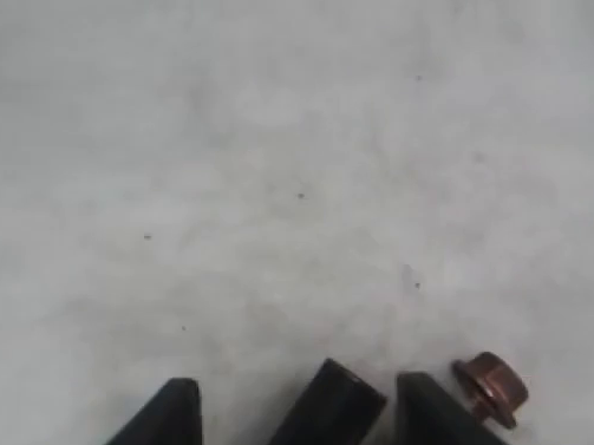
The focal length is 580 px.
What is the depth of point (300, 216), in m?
0.152
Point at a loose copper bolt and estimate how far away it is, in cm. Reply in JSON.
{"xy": [493, 386], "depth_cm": 14.0}
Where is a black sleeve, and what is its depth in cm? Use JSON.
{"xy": [319, 444], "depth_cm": 13.3}
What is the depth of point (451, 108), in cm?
16.0
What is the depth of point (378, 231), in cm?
15.5
